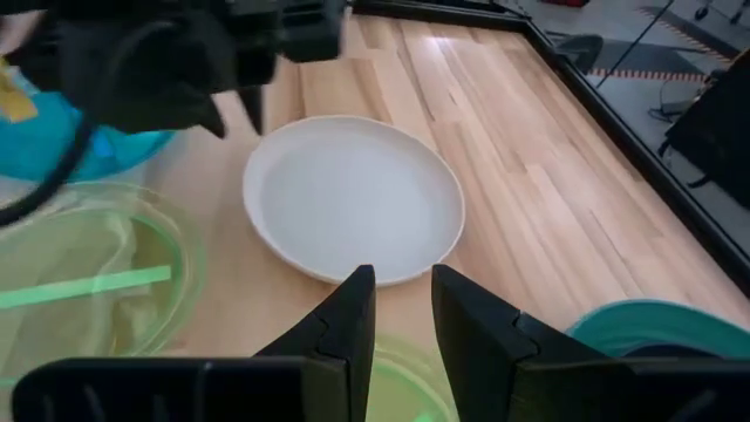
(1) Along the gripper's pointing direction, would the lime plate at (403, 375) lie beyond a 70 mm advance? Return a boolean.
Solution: true
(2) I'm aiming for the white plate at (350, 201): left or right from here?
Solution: left
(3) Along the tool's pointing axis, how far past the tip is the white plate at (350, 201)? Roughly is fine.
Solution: Roughly 22 cm.
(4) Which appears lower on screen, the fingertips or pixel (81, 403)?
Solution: Pixel (81, 403).
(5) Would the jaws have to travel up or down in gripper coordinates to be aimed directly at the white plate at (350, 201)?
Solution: Down.
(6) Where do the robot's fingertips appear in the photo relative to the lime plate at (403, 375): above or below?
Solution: Above.
